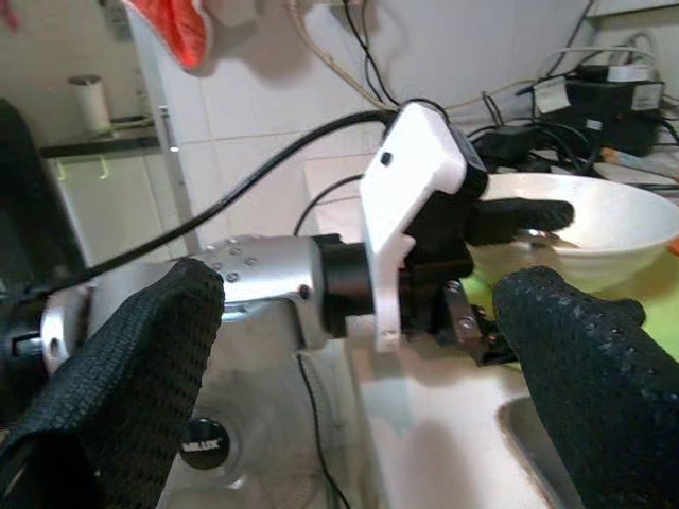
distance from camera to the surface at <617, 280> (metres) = 0.25
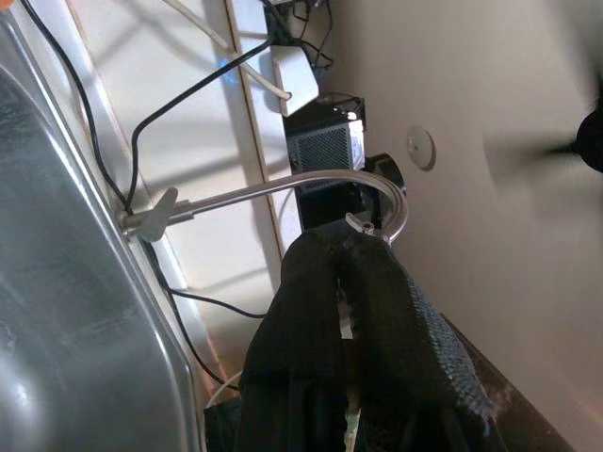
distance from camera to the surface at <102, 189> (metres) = 0.41
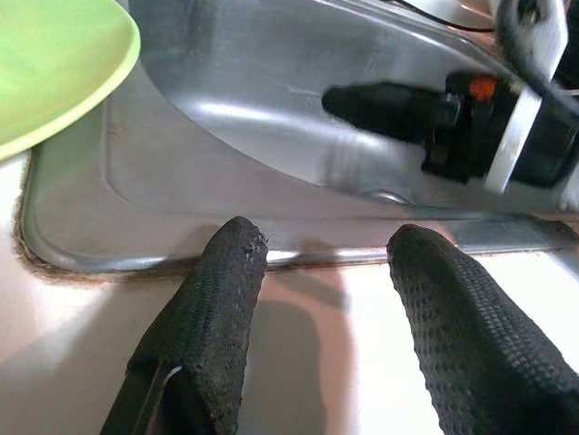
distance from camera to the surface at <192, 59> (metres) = 0.41
